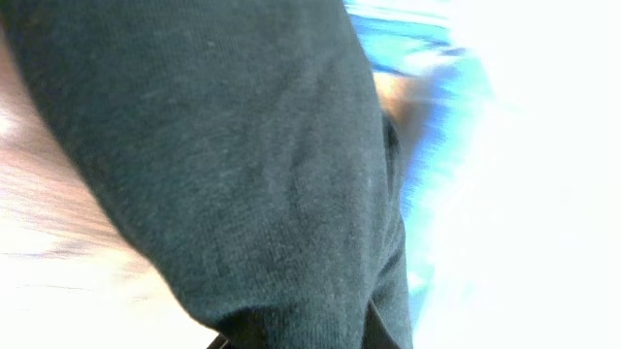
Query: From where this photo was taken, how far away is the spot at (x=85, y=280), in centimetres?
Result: About 14.0 cm from the camera.
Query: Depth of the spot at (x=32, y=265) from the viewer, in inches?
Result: 4.9 in.
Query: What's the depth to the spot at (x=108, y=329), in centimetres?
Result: 15.2 cm or so.
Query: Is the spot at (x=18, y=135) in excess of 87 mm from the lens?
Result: Yes
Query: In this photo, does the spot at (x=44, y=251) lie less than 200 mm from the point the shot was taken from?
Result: Yes
